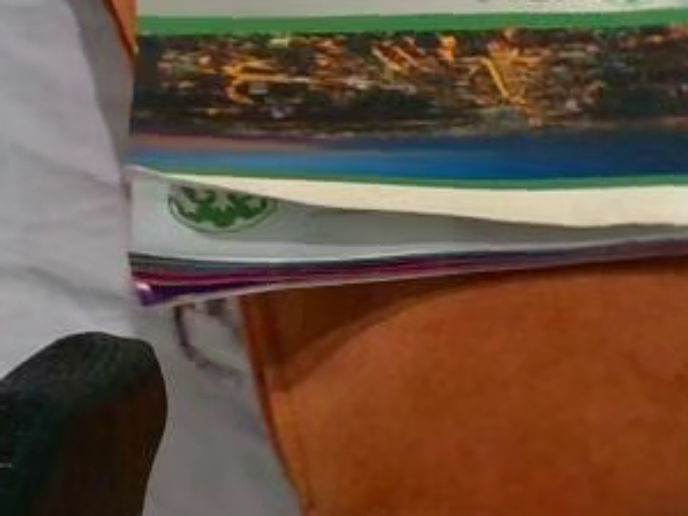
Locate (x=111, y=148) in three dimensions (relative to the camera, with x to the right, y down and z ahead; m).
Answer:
(-0.108, -0.051, 0.441)

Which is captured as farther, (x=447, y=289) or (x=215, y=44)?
(x=215, y=44)

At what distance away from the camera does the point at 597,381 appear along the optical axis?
0.221 metres

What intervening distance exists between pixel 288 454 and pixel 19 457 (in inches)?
6.75

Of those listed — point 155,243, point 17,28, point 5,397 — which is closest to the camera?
point 5,397

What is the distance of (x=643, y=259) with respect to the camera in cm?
23.4

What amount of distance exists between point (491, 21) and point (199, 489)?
197mm

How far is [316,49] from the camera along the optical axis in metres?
0.278

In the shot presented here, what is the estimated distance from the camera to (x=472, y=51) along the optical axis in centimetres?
28.2

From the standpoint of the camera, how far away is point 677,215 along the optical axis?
0.232 metres

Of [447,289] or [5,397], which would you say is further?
[447,289]

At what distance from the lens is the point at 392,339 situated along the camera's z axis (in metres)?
0.229

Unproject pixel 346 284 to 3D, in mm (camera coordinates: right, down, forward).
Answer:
(1, 7, 241)

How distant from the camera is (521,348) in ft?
0.733

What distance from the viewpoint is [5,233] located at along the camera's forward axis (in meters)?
0.409

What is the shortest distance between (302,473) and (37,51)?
0.323 m

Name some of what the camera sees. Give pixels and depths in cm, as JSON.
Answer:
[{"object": "magazine", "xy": [452, 79], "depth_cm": 27.1}, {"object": "pillow", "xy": [562, 427], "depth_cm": 21.8}]

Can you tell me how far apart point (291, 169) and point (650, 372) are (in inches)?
3.99
